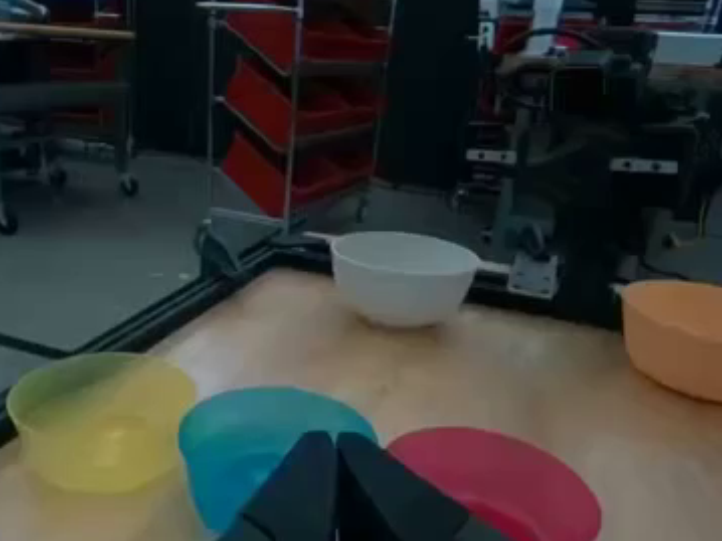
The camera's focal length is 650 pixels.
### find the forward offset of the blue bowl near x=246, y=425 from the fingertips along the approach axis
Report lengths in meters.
0.296 m

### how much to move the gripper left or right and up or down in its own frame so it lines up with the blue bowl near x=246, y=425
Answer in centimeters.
3.4 cm left; 14.0 cm down

